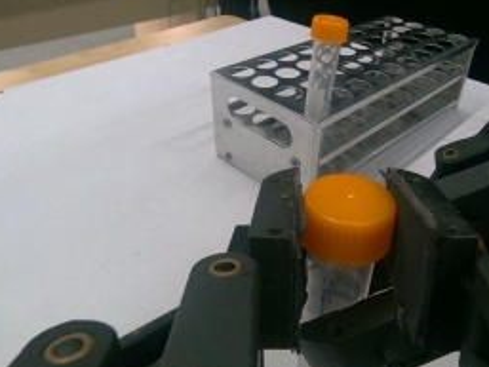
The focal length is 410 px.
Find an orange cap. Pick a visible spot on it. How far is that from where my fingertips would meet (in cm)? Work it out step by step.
Where the fingertips would meet: at (336, 205), depth ≈ 11.2 cm
Orange cap: at (349, 204), depth ≈ 9.7 cm
Forward = object depth − fingertip depth = 9.7 − 11.2 = -1.5 cm
Right of the fingertips ≈ 0.2 cm
Down from the fingertips ≈ 0.0 cm
Distance = √(forward² + right² + down²) = √((-1.5)² + 0.2² + 0.0²) = 1.5 cm
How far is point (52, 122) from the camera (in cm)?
37.1
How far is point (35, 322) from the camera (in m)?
0.22
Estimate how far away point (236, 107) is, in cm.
31.8
